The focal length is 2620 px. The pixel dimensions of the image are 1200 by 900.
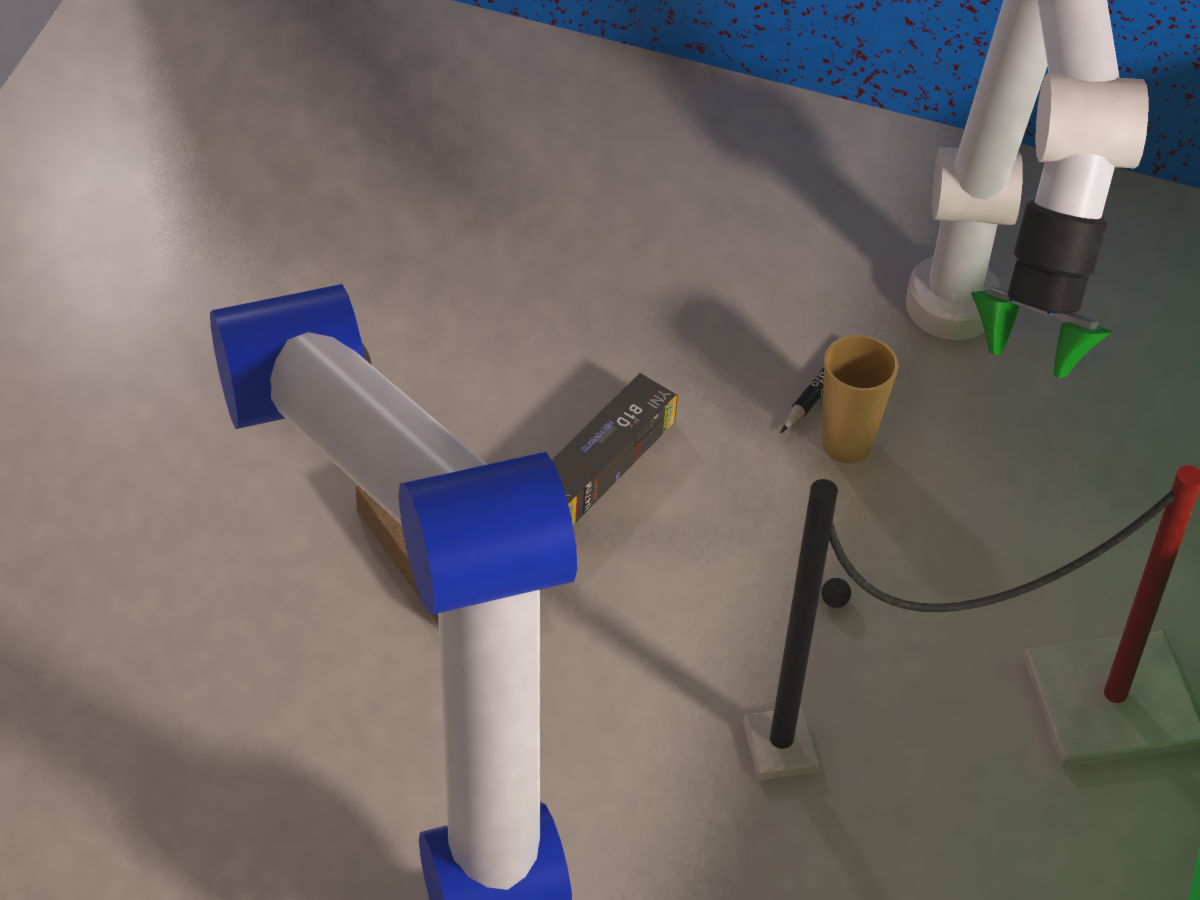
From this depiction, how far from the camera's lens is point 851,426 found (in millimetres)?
2363

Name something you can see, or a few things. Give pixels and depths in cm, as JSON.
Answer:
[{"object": "cup", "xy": [855, 395], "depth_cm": 232.4}, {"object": "box", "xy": [614, 442], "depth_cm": 236.5}]

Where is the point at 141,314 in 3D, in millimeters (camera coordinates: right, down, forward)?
(-436, -129, 2493)

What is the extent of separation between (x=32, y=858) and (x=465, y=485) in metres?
0.663

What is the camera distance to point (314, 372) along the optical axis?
1806mm

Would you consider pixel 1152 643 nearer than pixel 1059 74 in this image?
No

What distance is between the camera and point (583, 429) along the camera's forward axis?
2374 millimetres

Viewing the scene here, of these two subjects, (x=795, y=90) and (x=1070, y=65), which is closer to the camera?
(x=1070, y=65)

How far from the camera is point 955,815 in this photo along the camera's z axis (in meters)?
2.177

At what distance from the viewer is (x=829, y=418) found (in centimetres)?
237.3

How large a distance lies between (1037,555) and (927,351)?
0.834ft

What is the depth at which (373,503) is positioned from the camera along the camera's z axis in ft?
7.597

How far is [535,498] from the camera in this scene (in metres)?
1.660

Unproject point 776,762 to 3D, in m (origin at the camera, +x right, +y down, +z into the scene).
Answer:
(0.147, 0.260, 2.185)

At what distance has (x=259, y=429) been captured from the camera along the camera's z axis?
2409 mm

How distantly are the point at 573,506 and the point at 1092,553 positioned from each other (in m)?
0.488

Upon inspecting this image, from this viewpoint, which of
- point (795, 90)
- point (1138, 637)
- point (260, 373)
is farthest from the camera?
point (795, 90)

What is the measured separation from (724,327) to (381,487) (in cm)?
83.7
